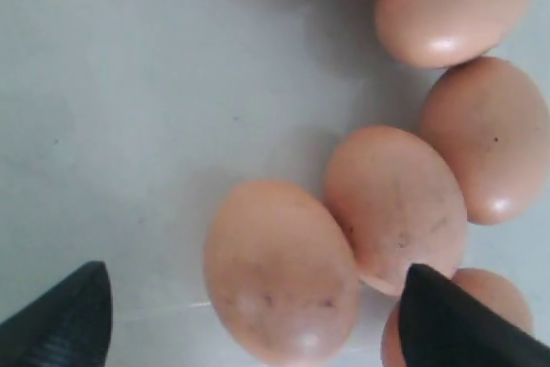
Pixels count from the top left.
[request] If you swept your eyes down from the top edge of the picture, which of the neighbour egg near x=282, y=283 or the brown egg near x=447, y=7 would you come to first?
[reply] The brown egg
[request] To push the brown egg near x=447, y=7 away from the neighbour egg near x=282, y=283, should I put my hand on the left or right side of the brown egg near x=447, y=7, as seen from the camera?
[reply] Left
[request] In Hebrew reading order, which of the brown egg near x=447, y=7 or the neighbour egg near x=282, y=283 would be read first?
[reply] The brown egg
